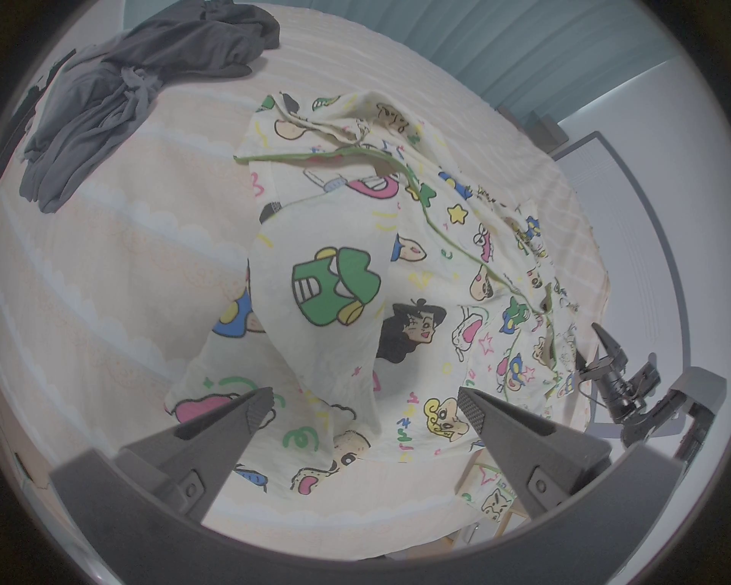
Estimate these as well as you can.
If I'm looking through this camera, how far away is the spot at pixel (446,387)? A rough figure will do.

15 centimeters

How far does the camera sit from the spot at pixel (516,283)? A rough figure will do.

22 centimeters

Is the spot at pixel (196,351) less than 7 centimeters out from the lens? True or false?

False

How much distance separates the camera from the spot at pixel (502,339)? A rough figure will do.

19 centimeters

